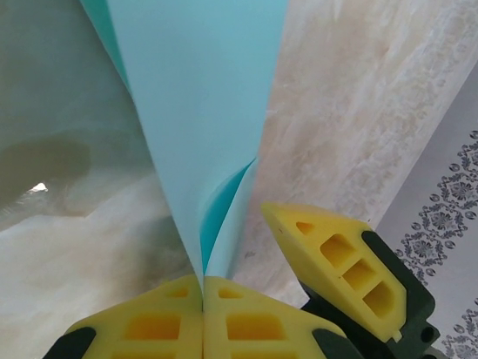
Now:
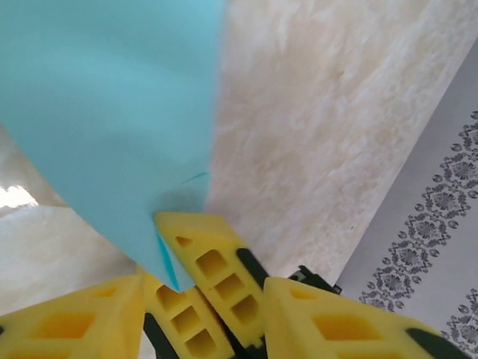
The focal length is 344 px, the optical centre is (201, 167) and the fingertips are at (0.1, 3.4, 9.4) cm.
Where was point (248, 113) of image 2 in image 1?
[293, 95]
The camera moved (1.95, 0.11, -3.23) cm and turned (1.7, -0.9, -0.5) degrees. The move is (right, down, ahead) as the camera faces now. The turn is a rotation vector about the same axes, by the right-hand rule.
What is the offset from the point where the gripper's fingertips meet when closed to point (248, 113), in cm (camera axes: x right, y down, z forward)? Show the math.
Match in image 1: (293, 95)
Lens distortion: small
With the camera's turn undone = (293, 95) rotated by (-1.7, 0.9, 0.5) degrees = (299, 106)
Disparity in x = 299 - 248 = 51 px
Pixels from centre = 299 - 201 = 98 px
Depth = (focal length * move right - pixels from centre * move ahead) / disparity = (344 * 1.95 - 98 * (-3.23)) / 51 = (670.8 - (-316.54)) / 51 = 987.34 / 51 = 19.4 cm
Right of the camera = (x - centre x) * depth / focal length = (248 - 201) * 19.4 / 344 = 2.7 cm
Down from the camera = (y - centre y) * depth / focal length = (113 - 167) * 19.4 / 344 = -3.0 cm
Offset = (right, down, depth) - fingertips = (2.7, -3.0, 19.4) - (0.1, 3.4, 9.4) = (2.6, -6.4, 10.0) cm
Would closing now pinch that exact spot? no
